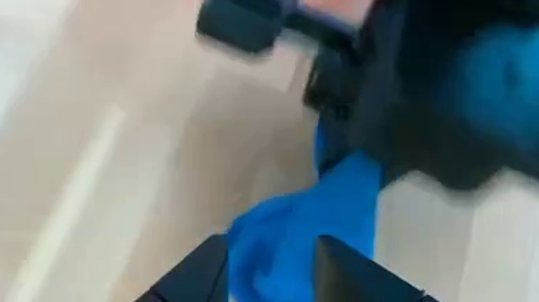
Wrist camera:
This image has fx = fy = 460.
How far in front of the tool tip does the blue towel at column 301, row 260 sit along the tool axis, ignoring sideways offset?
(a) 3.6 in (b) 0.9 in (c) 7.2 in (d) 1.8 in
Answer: a
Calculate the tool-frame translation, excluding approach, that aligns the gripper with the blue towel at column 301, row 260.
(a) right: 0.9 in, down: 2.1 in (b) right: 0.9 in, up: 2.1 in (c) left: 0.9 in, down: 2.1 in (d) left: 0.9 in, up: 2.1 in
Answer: a
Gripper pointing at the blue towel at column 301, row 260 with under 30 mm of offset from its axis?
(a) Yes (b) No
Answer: b
